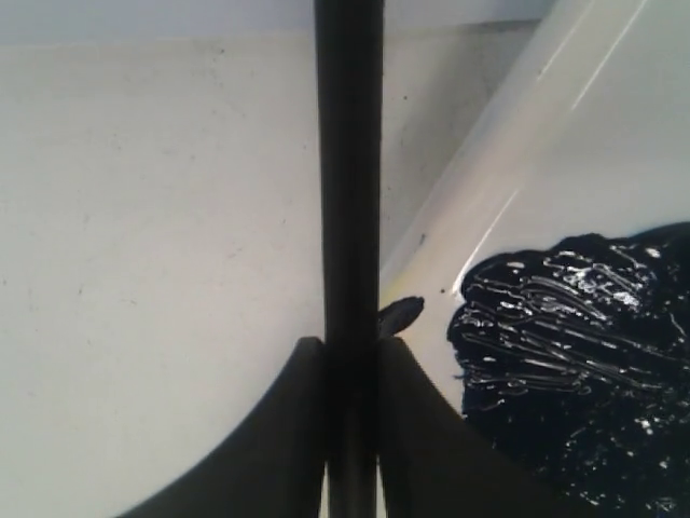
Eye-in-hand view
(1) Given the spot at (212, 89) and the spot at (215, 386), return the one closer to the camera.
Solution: the spot at (212, 89)
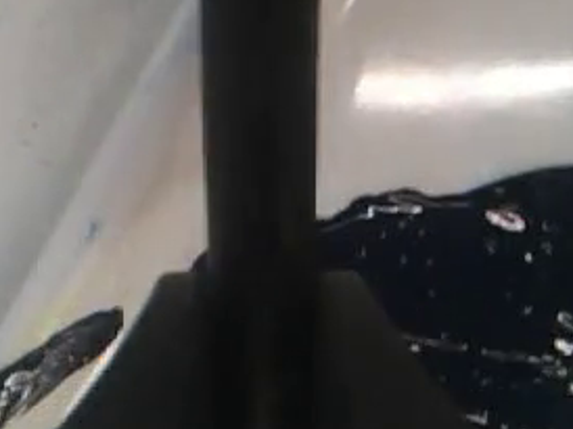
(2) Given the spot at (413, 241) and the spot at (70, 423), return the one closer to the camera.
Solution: the spot at (70, 423)
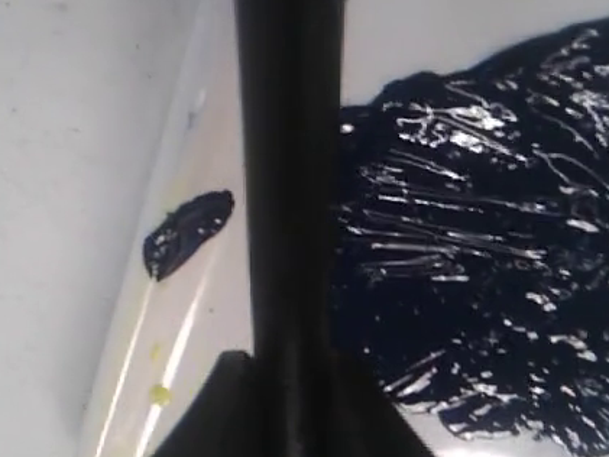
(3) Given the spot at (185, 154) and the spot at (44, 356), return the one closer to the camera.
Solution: the spot at (185, 154)
